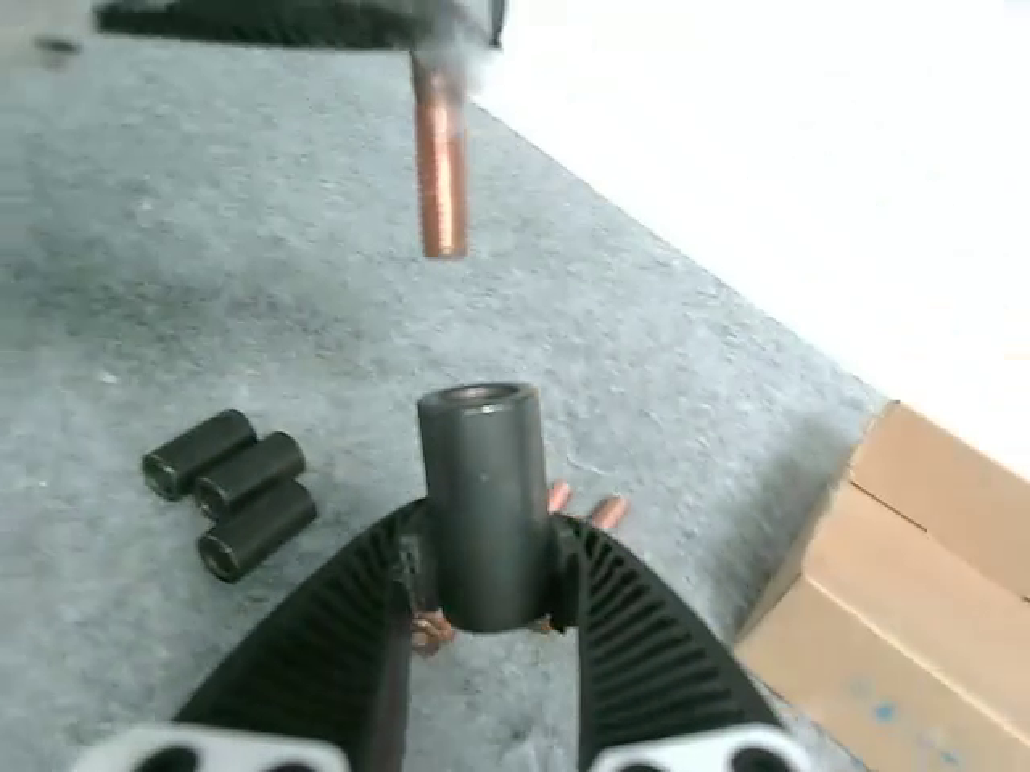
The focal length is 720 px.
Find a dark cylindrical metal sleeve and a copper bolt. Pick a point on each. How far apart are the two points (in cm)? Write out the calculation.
Dark cylindrical metal sleeve: pixel (480, 430), depth ≈ 11.0 cm
Copper bolt: pixel (438, 87), depth ≈ 13.1 cm
Offset across the image ≈ 6.1 cm
Depth offset = 13.1 − 11.0 = 2.1 cm
Straight-line distance = √(offset across the image² + depth offset²) = √(6.1² + 2.1²) = 6.5 cm
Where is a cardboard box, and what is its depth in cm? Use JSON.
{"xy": [913, 583], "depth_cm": 32.3}
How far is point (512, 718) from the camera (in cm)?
21.8
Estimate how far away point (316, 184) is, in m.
0.419
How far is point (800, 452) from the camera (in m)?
0.374
